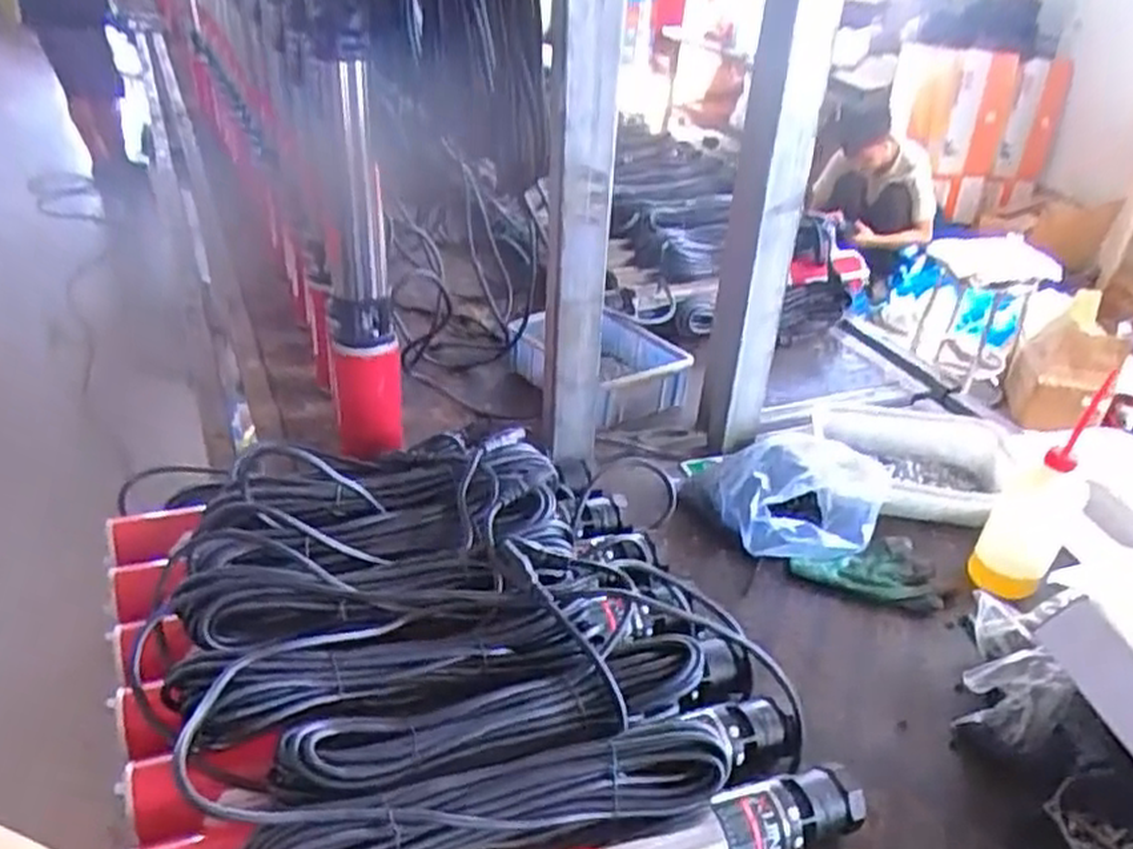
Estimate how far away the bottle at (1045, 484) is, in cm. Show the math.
Edges: (1119, 365), (1000, 598)
Real size: about 27.2 cm
Apparent size = sqrt((1119 - 1000)^2 + (598 - 365)^2) = 262 px
Focal length: about 840 px
Depth = focal length * real size / apparent size = 840 * 27.2 / 262 = 87.2 cm
